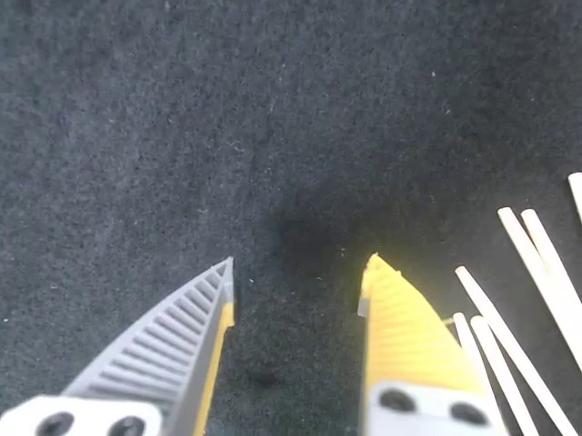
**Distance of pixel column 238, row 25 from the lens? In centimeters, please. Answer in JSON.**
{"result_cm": 12.4}

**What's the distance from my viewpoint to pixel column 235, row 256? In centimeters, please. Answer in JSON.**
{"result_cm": 14.7}

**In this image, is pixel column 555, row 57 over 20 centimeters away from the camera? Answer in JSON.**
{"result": false}

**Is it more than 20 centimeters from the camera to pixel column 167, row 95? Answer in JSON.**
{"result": false}

